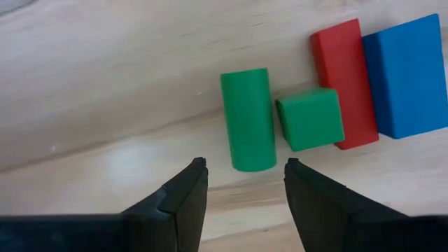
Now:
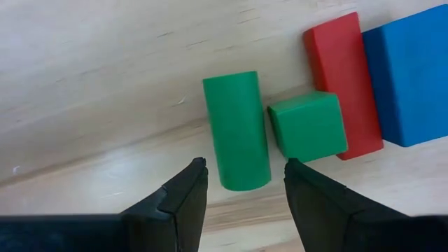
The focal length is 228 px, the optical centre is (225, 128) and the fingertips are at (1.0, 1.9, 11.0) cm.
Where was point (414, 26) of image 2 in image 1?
[406, 33]
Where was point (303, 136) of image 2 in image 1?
[305, 126]
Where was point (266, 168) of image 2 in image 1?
[272, 153]
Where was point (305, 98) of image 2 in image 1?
[309, 93]
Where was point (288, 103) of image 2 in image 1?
[294, 97]
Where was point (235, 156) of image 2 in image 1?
[245, 142]
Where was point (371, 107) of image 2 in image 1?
[368, 103]
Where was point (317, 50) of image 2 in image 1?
[322, 51]
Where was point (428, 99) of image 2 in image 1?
[418, 96]
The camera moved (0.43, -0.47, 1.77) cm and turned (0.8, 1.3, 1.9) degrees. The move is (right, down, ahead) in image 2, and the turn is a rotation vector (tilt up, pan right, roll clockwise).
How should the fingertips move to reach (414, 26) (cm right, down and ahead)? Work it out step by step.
In image 1: (406, 33)
Lens distortion: small
Without the rotation = (406, 33) rotated by (-0.8, -1.3, -1.9) degrees = (394, 33)
Parallax in x = 394 - 414 = -20 px
Pixels from centre = 394 - 225 = 169 px
Depth = (focal length × move right - pixels from centre × move ahead) / parallax = (228 × 0.43 - 169 × 1.77) / (-20) = (98.04 - 299.13) / (-20) = -201.09 / (-20) = 10.1 cm
Right of the camera ≈ 8.5 cm
Down from the camera ≈ -4.6 cm
Offset = (right, down, depth) - fingertips = (8.5, -4.6, 10.1) - (1.0, 1.9, 11.0) = (7.5, -6.5, -0.9) cm
Between the fingers? no
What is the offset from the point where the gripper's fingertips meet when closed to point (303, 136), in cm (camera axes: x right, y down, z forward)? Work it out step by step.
In image 1: (305, 126)
Lens distortion: small
Without the rotation = (305, 126) rotated by (-0.8, -1.3, -1.9) degrees = (299, 127)
Parallax in y = 127 - 136 = -9 px, too small to triangulate
Depth by eye ≈ 11.2 cm
Right of the camera = (x - centre x) × depth / focal length = (303 - 225) × 11.2 / 228 = 3.8 cm
Down from the camera = (y - centre y) × depth / focal length = (136 - 128) × 11.2 / 228 = 0.4 cm
Offset = (right, down, depth) - fingertips = (3.8, 0.4, 11.2) - (1.0, 1.9, 11.0) = (2.8, -1.5, 0.2) cm
Between the fingers? maybe
